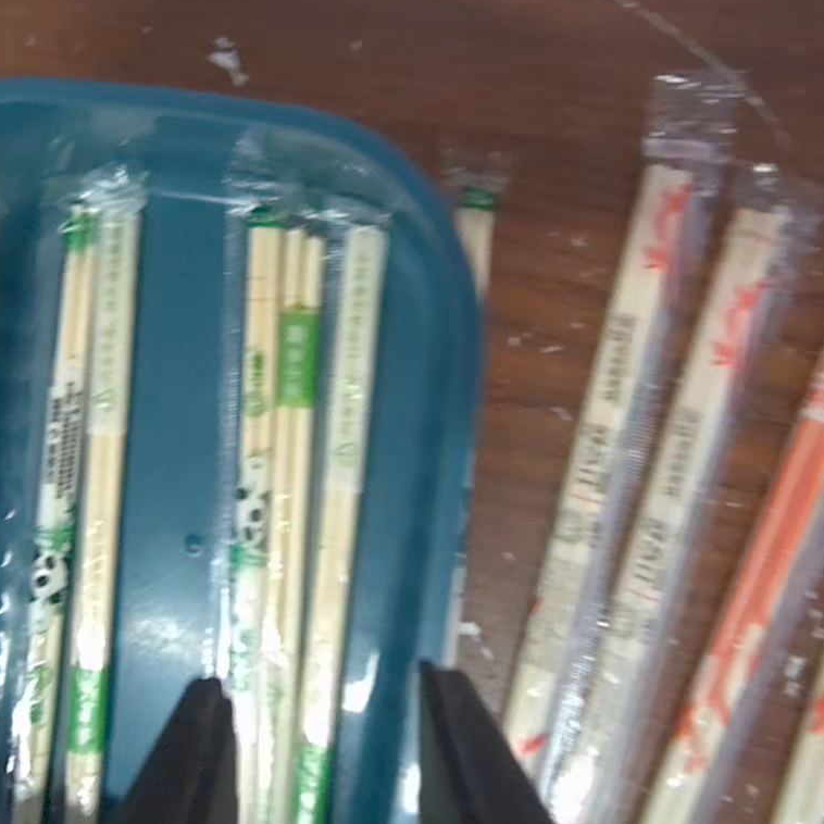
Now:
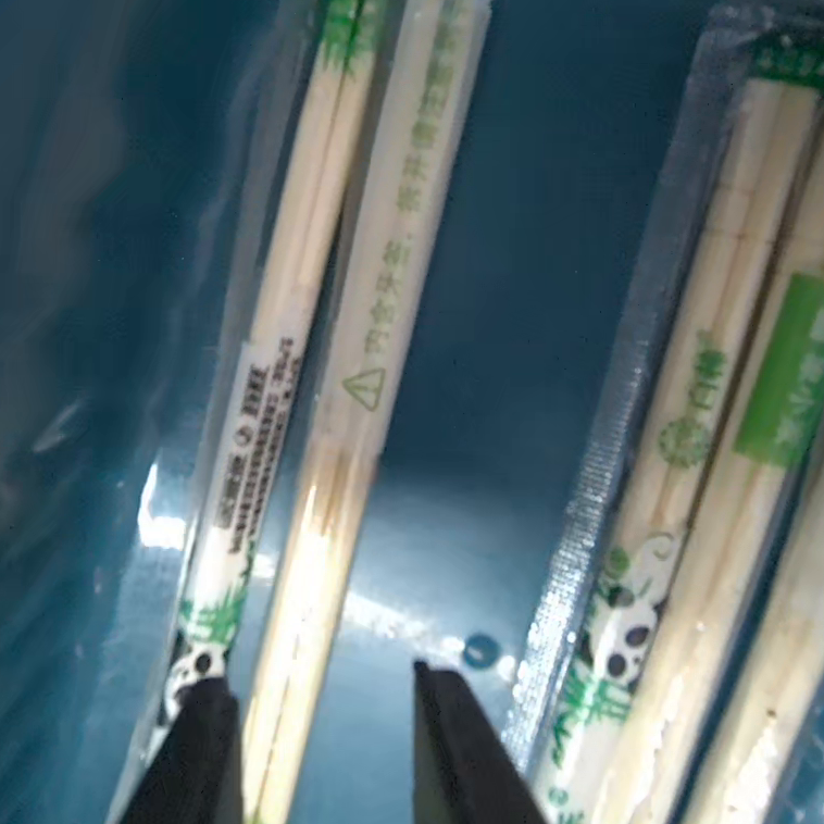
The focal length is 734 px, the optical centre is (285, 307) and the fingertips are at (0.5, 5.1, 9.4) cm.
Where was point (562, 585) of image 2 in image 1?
[221, 497]
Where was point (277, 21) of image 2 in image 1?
[45, 239]
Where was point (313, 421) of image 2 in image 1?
[89, 422]
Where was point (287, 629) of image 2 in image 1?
[92, 535]
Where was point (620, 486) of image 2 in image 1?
[236, 436]
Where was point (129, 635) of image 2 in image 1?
[16, 560]
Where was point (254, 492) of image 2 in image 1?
[65, 464]
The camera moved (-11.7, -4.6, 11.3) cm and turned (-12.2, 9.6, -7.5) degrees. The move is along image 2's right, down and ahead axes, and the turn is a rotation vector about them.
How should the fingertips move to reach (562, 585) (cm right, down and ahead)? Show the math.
Match in image 1: (221, 497)
Lens distortion: small
With the camera's turn undone = (221, 497) rotated by (12.2, -9.6, 7.5) degrees = (83, 322)
Parallax in x = 83 − 562 = -479 px
Pixels from centre = 83 − 285 = -202 px
Depth = (focal length × move right − pixels from centre × move ahead) ÷ parallax = (734 × (-11.7) − (-202) × 11.3) ÷ (-479) = (-8587.8 − (-2282.6)) ÷ (-479) = -6305.2 ÷ (-479) = 13.2 cm
Right of the camera ≈ 5.0 cm
Down from the camera ≈ 4.7 cm
From the fingertips = (right, down, depth) − fingertips = (5.0, 4.7, 13.2) − (0.5, 5.1, 9.4) = (4.5, -0.4, 3.8) cm
Would closing now pinch that exact spot? no
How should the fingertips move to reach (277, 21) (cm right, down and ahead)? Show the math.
Match in image 1: (45, 239)
Lens distortion: small
With the camera's turn undone = (45, 239) rotated by (12.2, -9.6, 7.5) degrees = (-94, 20)
Parallax in x = -94 − 277 = -371 px
Pixels from centre = -94 − 285 = -379 px
Depth = (focal length × move right − pixels from centre × move ahead) ÷ parallax = (734 × (-11.7) − (-379) × 11.3) ÷ (-371) = (-8587.8 − (-4282.7)) ÷ (-371) = -4305.1 ÷ (-371) = 11.6 cm
Right of the camera ≈ -0.1 cm
Down from the camera ≈ -4.2 cm
From the fingertips = (right, down, depth) − fingertips = (-0.1, -4.2, 11.6) − (0.5, 5.1, 9.4) = (-0.6, -9.3, 2.2) cm
Would closing now pinch that exact spot? no
